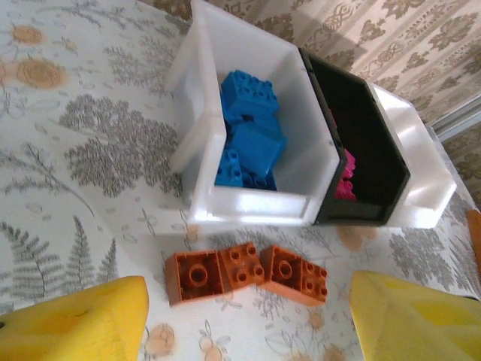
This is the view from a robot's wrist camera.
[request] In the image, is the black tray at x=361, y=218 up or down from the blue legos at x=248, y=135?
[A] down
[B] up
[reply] A
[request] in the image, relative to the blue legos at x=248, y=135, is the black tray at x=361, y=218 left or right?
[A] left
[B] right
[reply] B
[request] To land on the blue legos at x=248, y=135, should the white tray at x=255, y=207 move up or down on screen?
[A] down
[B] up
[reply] B
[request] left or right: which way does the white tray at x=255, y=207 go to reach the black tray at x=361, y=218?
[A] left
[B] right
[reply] B
